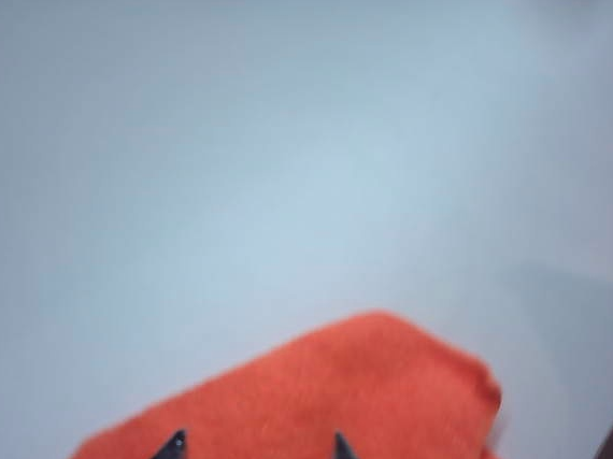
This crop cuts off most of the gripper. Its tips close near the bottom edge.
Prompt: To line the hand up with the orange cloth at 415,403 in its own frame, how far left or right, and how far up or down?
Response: The gripper should go 5.4 cm right and 7.2 cm down.

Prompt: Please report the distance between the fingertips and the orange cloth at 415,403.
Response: Close to 12.2 cm.

